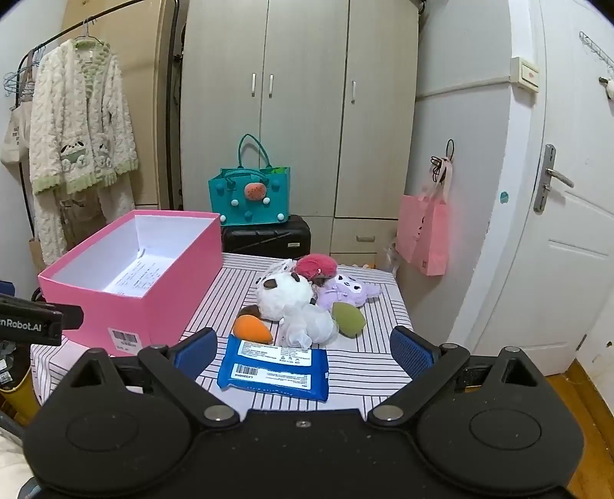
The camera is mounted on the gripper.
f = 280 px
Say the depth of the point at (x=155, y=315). 29.9 centimetres
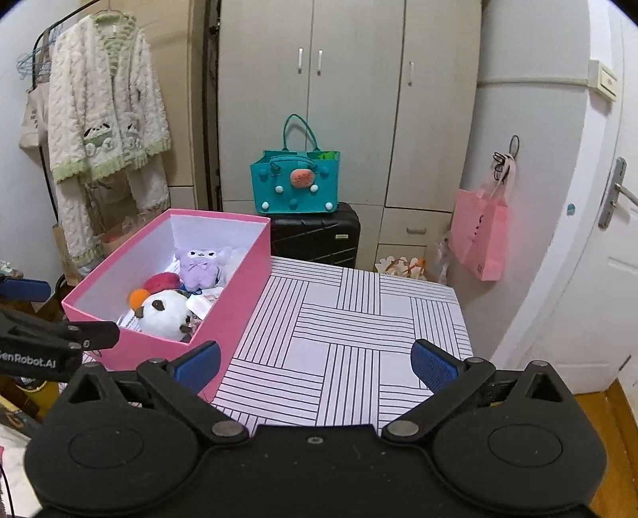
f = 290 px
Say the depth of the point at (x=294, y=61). 90.1 centimetres
